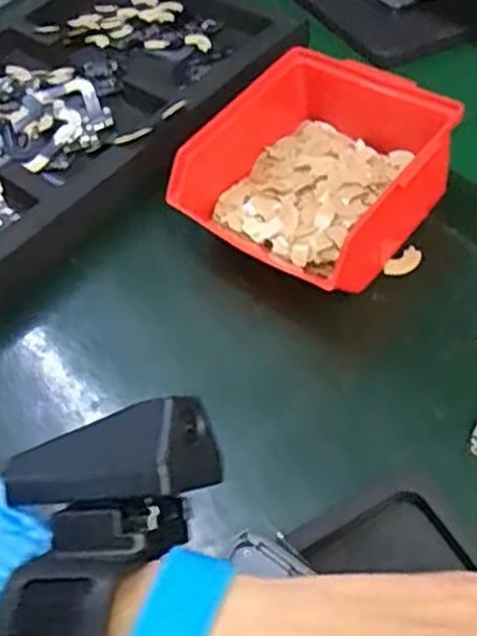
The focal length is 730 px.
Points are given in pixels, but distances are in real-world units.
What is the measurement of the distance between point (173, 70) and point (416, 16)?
194 mm

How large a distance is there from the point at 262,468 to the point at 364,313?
104 mm

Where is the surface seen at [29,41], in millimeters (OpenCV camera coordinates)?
(-165, -218, 555)

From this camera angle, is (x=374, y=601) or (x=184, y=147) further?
(x=184, y=147)

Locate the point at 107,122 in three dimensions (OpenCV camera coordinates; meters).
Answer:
(-0.092, -0.138, 0.502)

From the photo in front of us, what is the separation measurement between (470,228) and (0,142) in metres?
0.32

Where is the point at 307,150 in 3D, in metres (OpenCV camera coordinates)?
(0.043, -0.105, 0.449)

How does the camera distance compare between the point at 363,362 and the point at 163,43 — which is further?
the point at 163,43

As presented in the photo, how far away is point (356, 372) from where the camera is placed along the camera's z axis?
38.4 centimetres

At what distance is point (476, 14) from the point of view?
547mm

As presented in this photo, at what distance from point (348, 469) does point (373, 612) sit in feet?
0.48

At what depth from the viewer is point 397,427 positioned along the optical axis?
362 mm

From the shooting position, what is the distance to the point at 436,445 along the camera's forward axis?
0.35 metres

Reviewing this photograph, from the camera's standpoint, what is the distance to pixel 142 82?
1.724 ft

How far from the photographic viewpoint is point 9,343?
1.371ft

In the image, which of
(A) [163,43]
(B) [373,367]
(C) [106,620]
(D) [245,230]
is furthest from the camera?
(A) [163,43]

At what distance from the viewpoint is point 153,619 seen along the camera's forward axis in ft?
0.68

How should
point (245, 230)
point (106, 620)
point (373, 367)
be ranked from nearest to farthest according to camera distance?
point (106, 620)
point (373, 367)
point (245, 230)

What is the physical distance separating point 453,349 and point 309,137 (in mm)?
165

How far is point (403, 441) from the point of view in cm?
35.7

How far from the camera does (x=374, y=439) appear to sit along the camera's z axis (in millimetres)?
361

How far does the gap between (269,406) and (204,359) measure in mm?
47
